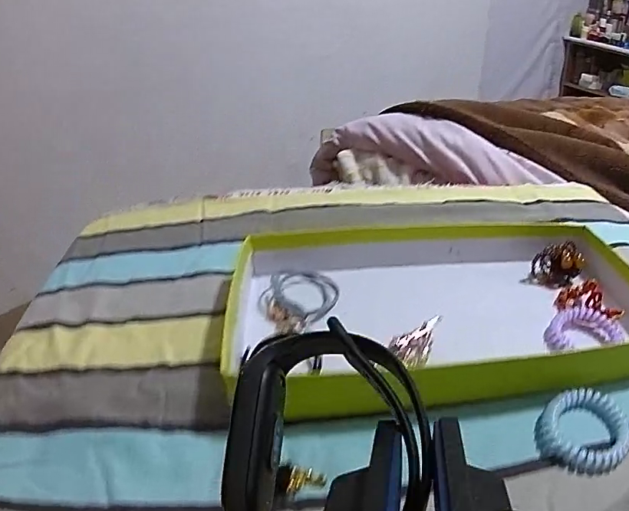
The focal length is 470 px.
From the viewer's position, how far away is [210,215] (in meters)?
0.465

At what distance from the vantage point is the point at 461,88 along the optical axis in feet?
5.895

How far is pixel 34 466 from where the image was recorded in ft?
0.683

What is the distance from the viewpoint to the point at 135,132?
1.213m

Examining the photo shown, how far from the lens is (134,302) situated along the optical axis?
34.0 centimetres

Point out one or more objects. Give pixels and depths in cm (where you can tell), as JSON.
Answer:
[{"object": "rose-gold hair clip", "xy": [414, 344], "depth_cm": 27.0}, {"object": "lilac spiral hair tie", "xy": [589, 324]}, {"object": "black smart band", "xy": [257, 436]}, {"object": "small gold trinket", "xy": [299, 478], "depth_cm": 20.0}, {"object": "brown beaded bracelet", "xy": [556, 260]}, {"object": "striped blanket", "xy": [115, 397], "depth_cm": 25.3}]

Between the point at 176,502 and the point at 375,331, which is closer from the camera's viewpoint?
the point at 176,502

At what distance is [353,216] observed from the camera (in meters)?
0.442

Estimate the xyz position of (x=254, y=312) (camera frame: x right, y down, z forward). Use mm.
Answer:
(-41, 38, 318)

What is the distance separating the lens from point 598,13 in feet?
6.566

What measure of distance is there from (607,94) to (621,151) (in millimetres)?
1738

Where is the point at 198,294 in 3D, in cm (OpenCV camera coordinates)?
(-8.7, 2.7, 34.5)

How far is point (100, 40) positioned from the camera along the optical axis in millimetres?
1046

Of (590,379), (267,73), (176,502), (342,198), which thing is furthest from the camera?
(267,73)

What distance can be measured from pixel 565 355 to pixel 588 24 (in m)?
2.526

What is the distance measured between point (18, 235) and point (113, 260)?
97.2cm

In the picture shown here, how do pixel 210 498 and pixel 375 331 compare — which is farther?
pixel 375 331

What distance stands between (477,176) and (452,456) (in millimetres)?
605
